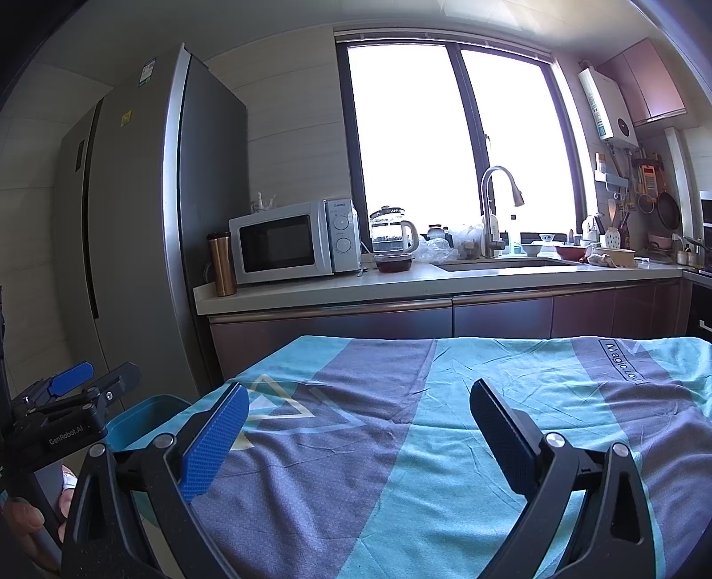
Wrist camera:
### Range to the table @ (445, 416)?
approx. 28.6 cm

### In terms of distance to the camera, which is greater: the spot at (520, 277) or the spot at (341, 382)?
the spot at (520, 277)

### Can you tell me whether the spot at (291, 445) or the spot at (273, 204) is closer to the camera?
the spot at (291, 445)

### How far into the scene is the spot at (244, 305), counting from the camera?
approx. 74.0 cm

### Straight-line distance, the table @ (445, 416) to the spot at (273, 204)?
approx. 109.3 cm

